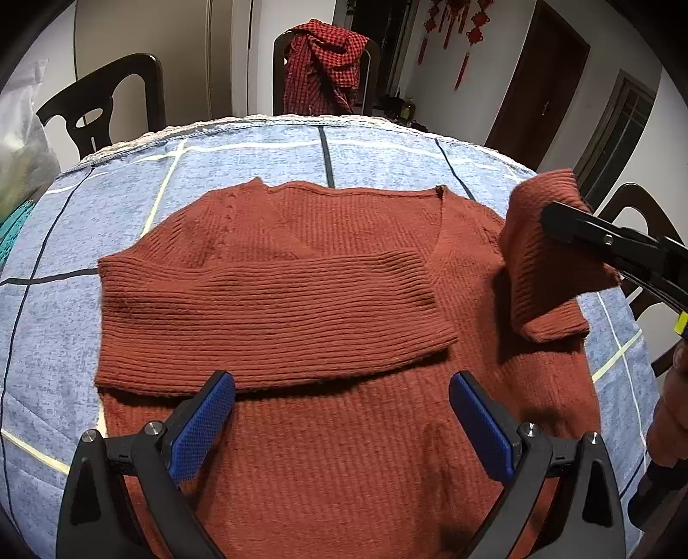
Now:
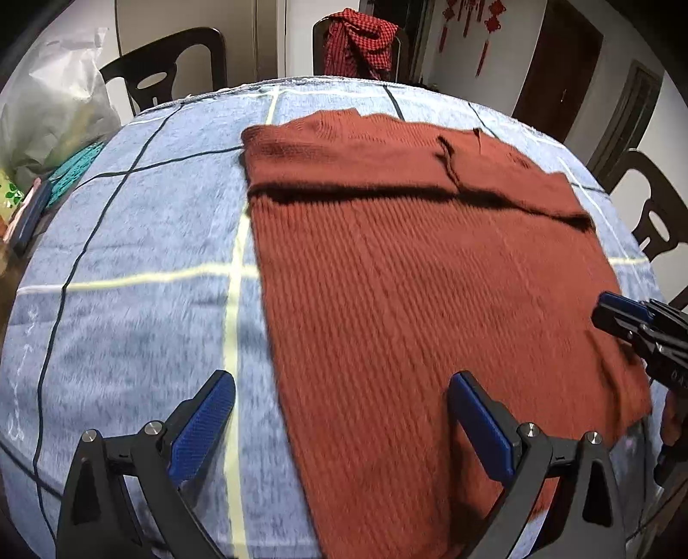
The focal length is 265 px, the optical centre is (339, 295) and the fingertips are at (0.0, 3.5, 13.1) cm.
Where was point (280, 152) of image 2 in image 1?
[126, 309]
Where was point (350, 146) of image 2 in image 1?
[217, 284]
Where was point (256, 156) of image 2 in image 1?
[105, 311]
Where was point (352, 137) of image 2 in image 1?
[235, 250]
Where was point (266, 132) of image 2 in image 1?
[113, 271]
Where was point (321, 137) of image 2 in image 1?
[189, 259]
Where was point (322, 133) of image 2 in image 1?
[193, 249]
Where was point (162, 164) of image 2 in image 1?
[52, 279]
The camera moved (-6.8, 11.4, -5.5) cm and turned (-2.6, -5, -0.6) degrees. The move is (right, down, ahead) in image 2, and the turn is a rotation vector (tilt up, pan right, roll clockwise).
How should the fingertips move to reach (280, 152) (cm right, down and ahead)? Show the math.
Match in image 1: (126, 309)
Lens distortion: too large to triangulate
Estimated depth ≈ 18.4 cm
Right of the camera ≈ -4.7 cm
Down from the camera ≈ -11.3 cm
Offset = (right, down, depth) - fingertips = (-4.7, -11.3, 18.4) - (0.0, 3.5, 13.1) = (-4.7, -14.8, 5.3) cm
Between the fingers? no
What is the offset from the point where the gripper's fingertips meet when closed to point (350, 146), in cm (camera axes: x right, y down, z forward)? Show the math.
Match in image 1: (217, 284)
Lens distortion: too large to triangulate
Estimated depth ≈ 20.1 cm
Right of the camera ≈ 0.9 cm
Down from the camera ≈ -12.7 cm
Offset = (right, down, depth) - fingertips = (0.9, -12.7, 20.1) - (0.0, 3.5, 13.1) = (0.9, -16.2, 7.0) cm
Between the fingers? no
